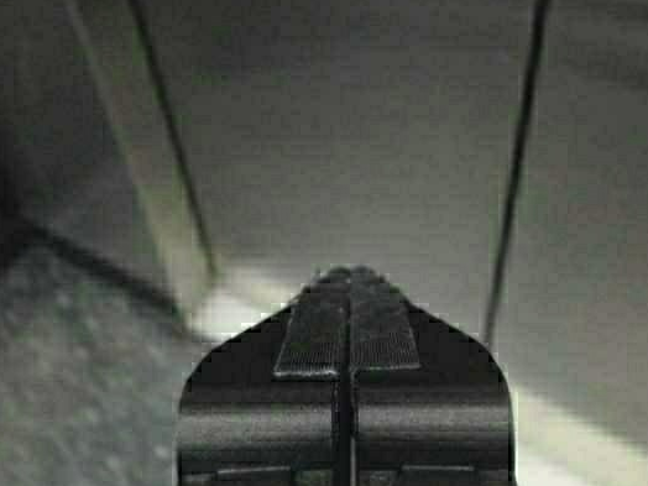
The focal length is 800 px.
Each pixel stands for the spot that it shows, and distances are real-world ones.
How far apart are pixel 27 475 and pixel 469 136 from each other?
0.756m

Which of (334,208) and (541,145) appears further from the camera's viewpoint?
(334,208)

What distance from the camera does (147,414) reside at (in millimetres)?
1067

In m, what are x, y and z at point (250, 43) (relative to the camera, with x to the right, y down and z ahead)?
(-0.060, -0.165, 0.662)

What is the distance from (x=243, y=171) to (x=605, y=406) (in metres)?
0.421

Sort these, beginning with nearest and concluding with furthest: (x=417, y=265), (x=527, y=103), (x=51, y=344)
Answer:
1. (x=527, y=103)
2. (x=417, y=265)
3. (x=51, y=344)

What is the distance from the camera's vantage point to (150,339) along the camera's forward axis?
114.6 centimetres

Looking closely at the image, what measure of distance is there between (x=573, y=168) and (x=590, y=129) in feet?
0.133

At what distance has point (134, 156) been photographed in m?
0.888

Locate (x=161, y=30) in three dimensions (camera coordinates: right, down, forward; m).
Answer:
(-0.145, -0.191, 0.724)

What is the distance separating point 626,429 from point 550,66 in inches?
15.83

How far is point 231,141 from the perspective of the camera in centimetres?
78.3

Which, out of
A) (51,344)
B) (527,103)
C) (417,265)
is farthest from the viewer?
(51,344)

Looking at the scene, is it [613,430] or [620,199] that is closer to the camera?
[620,199]

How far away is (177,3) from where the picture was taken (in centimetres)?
68.1

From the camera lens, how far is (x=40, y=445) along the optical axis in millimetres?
1059

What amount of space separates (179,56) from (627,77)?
16.43 inches

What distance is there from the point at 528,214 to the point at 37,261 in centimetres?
89.5

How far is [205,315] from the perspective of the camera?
3.569 feet

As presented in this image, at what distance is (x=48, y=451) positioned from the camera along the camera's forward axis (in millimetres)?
1050

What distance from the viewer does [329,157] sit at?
708mm

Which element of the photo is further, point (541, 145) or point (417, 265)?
point (417, 265)

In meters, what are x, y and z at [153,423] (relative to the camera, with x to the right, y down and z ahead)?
(-0.222, 0.237, 1.057)
